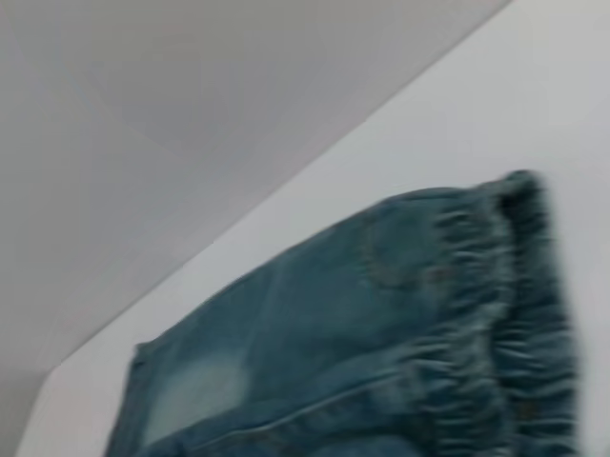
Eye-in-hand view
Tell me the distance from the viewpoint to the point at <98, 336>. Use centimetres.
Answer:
82.9 cm
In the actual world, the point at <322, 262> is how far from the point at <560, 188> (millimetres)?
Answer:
178 mm
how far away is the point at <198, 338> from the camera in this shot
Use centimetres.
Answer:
53.9 cm
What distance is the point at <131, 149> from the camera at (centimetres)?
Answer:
53.3 cm
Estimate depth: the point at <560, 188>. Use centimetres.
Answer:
29.1 cm
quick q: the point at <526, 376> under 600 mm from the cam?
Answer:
yes
